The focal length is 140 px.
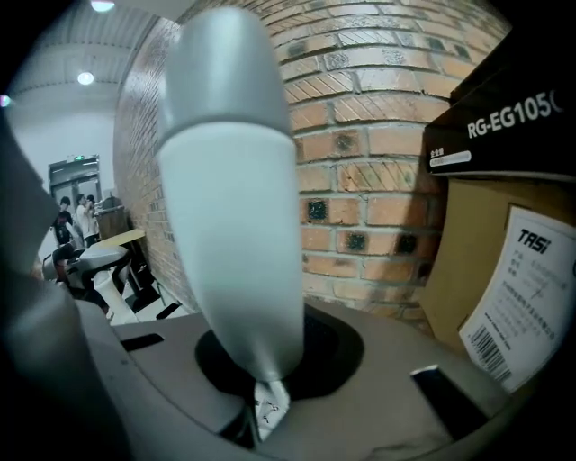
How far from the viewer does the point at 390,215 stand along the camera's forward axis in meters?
0.20

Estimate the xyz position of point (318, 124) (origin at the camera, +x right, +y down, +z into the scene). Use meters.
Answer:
(0.060, -0.183, 0.202)

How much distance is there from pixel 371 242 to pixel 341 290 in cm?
13.1

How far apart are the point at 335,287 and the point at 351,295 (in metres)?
0.04

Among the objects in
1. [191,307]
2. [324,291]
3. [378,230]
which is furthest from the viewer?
[191,307]

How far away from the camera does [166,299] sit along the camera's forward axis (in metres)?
1.05

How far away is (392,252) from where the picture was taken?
0.21 m

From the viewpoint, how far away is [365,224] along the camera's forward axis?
221mm

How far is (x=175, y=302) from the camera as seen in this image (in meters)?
1.02

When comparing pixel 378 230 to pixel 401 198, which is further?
pixel 378 230

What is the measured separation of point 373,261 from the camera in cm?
23.1

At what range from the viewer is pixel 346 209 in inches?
8.97

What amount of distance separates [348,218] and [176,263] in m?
0.90

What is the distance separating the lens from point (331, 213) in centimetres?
24.2

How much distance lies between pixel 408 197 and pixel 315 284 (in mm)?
260

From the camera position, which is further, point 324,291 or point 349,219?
point 324,291

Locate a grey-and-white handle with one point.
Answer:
[235, 198]

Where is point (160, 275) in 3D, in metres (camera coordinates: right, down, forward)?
(-1.262, 0.490, 1.060)
